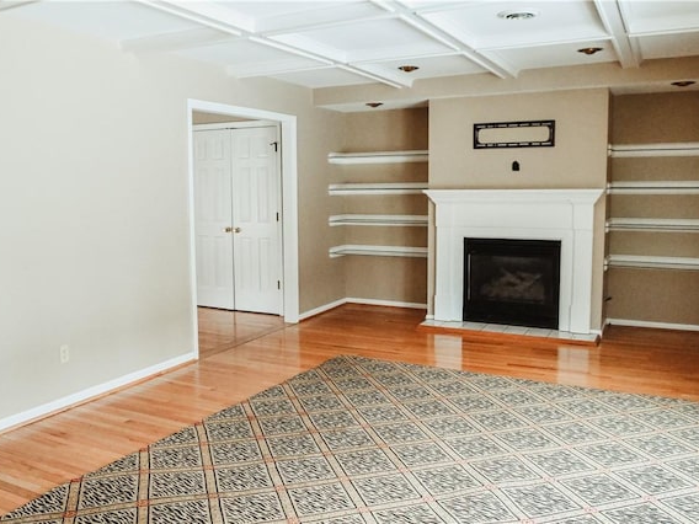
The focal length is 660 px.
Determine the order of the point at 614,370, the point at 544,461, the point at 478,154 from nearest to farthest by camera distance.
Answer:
1. the point at 544,461
2. the point at 614,370
3. the point at 478,154

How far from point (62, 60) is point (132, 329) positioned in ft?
5.97

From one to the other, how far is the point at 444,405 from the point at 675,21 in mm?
2780

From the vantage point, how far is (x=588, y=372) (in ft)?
16.0

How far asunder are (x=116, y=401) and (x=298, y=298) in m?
2.61

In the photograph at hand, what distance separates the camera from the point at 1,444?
3556 millimetres

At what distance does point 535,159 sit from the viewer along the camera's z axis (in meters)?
5.95

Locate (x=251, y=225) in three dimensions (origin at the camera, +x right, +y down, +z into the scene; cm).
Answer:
(-104, -39, 701)

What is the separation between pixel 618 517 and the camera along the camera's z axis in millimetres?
2774

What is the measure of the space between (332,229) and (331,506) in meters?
4.64

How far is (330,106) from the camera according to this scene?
672 cm

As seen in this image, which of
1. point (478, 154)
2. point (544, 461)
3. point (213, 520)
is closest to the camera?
point (213, 520)

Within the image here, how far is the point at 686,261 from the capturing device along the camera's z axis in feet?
19.5

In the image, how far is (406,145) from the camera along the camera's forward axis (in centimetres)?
723

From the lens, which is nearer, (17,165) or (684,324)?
(17,165)

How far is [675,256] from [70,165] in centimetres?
519

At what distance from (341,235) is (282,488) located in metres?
4.66

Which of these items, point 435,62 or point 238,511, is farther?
point 435,62

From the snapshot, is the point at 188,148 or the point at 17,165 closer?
the point at 17,165

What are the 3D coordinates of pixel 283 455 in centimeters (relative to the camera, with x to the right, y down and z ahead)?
(-34, 100, 340)

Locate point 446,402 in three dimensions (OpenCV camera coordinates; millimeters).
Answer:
(613, 895, 4213)

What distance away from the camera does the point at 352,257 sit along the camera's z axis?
7.61 metres

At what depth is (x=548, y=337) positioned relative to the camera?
18.9 feet
